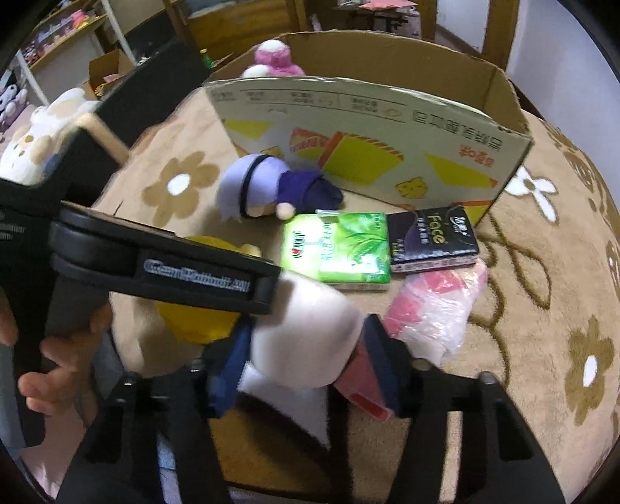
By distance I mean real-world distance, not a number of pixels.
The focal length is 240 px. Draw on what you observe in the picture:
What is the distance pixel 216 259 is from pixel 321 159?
0.143m

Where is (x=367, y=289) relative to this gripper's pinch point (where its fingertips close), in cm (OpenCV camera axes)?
(4.2, -1.3, 4.1)

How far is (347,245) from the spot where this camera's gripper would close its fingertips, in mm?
58

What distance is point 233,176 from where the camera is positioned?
0.587ft

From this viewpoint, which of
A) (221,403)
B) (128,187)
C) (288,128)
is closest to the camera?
(221,403)

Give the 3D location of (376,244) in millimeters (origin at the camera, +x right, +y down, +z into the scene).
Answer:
(45, -8, 155)

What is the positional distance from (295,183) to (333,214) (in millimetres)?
38

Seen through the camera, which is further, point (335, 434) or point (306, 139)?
point (306, 139)

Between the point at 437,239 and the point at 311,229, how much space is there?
0.088 metres

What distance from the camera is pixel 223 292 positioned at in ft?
0.261

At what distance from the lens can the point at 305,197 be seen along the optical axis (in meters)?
0.173

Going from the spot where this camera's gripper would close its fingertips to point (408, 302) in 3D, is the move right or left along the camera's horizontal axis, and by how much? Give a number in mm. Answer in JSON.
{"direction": "right", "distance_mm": 65}

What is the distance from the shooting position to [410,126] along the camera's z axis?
0.119 metres

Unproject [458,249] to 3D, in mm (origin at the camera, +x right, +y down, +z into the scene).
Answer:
(97, -5, 134)

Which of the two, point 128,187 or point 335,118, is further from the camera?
point 128,187

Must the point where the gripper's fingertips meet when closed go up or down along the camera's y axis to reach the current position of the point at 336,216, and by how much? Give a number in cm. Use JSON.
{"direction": "up", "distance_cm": 6.6}

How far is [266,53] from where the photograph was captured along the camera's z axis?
139 millimetres

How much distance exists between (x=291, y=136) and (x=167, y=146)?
26.1cm

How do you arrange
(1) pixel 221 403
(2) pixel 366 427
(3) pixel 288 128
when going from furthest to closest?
1. (3) pixel 288 128
2. (2) pixel 366 427
3. (1) pixel 221 403

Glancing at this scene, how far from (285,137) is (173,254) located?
0.149m

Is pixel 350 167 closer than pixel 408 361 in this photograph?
No

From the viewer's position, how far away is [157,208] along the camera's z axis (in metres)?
0.247

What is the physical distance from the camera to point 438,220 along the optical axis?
15.1cm

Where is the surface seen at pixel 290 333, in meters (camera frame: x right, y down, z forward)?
(-0.008, 0.034, 0.101)

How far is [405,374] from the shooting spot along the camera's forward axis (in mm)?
72

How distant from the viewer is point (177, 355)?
17.4cm
